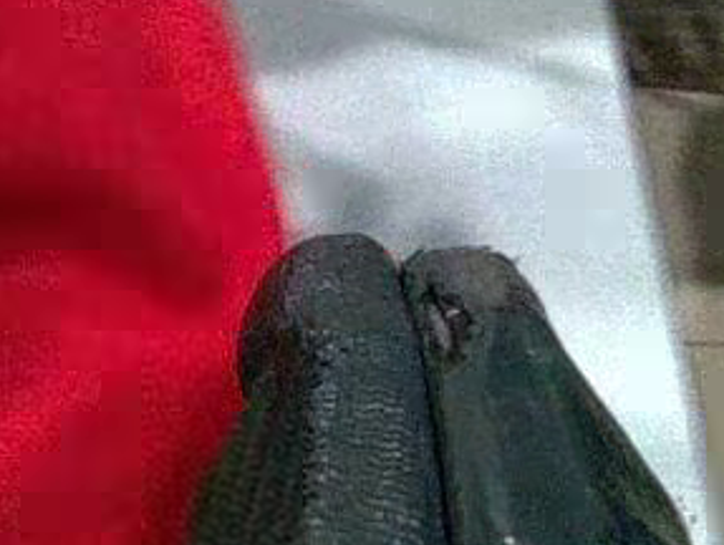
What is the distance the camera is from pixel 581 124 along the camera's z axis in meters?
0.27

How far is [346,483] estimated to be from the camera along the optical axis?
63mm

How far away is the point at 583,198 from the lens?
250 mm

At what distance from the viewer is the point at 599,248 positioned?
0.24 metres

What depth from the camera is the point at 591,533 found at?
0.205ft

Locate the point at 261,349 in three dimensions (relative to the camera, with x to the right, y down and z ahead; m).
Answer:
(-0.008, 0.006, 0.080)

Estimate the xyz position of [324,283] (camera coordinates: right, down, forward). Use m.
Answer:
(-0.003, 0.001, 0.081)

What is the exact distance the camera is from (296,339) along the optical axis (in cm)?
7.5

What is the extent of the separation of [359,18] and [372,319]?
239mm

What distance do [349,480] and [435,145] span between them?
8.16 inches

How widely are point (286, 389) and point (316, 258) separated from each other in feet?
0.06

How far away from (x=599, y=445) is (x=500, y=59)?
0.23m

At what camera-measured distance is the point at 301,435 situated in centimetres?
6.6

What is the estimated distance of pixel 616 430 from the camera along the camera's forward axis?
0.07 meters

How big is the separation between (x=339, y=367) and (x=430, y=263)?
0.02 metres

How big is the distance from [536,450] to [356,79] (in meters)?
0.23

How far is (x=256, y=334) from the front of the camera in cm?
8.2

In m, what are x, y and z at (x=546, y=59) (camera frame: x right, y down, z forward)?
(0.052, -0.060, 0.287)
